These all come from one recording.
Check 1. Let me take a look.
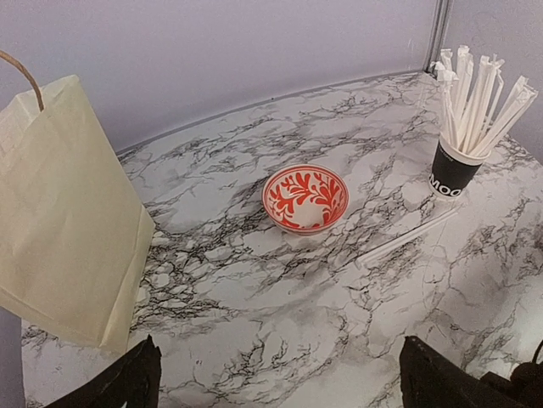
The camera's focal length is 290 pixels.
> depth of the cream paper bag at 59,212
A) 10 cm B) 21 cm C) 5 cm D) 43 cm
B
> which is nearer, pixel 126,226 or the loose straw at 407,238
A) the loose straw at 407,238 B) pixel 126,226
B
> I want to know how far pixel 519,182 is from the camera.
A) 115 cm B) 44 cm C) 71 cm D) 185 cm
B
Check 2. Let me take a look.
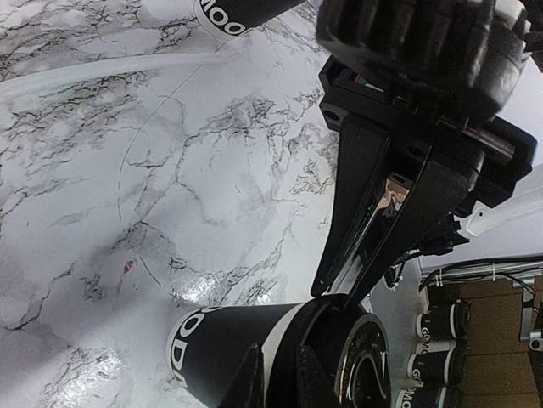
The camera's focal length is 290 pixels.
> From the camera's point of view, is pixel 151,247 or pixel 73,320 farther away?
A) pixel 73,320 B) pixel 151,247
B
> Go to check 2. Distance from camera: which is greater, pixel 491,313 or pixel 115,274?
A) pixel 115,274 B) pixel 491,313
B
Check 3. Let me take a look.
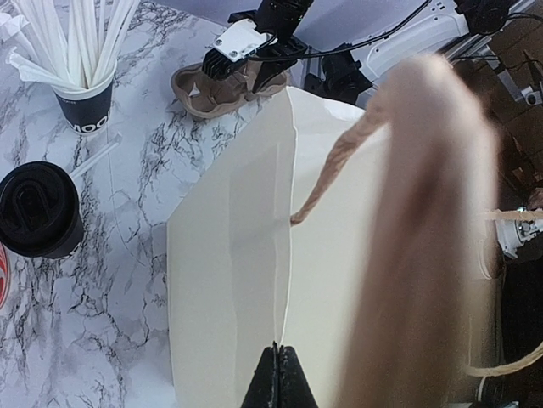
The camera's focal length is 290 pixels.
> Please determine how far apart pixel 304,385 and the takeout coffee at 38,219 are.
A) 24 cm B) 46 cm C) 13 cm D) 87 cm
A
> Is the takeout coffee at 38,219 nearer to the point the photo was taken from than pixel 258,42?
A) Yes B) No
A
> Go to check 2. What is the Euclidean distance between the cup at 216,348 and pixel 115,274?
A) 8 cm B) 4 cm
A
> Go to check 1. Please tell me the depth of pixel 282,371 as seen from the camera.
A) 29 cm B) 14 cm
A
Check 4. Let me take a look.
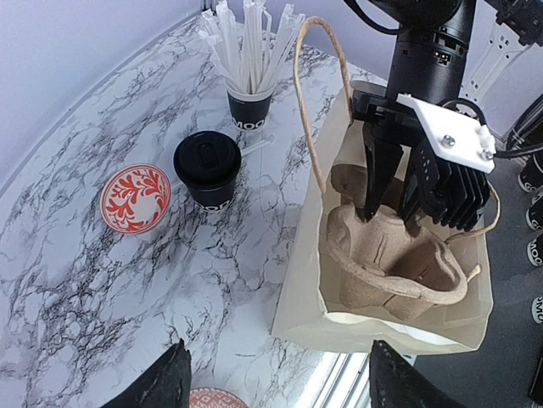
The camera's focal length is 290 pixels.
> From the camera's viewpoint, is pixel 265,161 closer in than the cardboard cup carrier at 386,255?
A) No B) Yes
A
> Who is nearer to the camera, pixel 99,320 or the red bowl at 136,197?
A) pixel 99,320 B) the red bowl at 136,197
A
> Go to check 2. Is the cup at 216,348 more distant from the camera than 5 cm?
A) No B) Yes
B
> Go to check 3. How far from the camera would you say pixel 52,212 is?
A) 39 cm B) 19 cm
B
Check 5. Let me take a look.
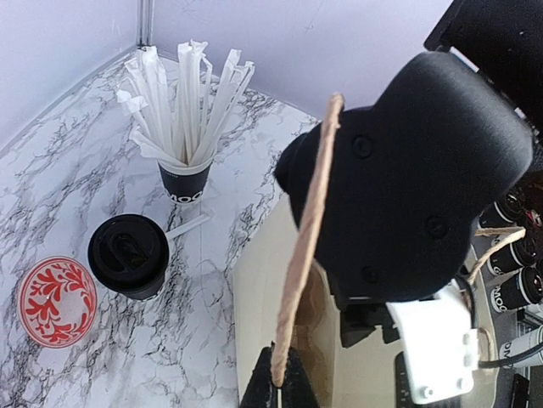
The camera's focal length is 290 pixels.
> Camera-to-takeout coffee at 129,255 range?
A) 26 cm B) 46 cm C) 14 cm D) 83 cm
A
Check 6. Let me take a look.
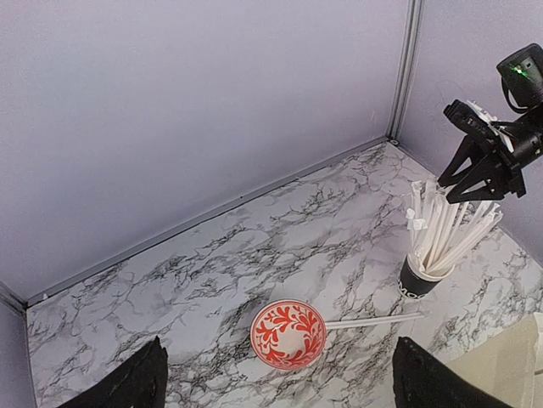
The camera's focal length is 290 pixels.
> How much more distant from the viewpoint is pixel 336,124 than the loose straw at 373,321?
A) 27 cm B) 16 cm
A
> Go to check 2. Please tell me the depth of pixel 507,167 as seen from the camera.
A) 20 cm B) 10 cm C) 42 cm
B
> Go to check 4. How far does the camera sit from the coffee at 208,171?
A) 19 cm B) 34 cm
B
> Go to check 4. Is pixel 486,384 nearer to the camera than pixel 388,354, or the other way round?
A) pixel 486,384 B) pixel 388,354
B
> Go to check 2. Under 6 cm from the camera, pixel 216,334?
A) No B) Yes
A
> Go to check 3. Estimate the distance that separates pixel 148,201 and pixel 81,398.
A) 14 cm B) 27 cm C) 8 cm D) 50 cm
B
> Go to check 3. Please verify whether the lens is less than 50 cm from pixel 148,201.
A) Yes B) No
A
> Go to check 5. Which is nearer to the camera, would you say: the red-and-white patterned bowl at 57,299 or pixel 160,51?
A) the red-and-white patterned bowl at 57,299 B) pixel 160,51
A
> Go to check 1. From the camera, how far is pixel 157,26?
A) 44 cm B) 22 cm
A
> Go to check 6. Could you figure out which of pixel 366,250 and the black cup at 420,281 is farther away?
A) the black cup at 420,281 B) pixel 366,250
B
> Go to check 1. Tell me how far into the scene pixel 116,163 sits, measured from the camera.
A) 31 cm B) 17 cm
A
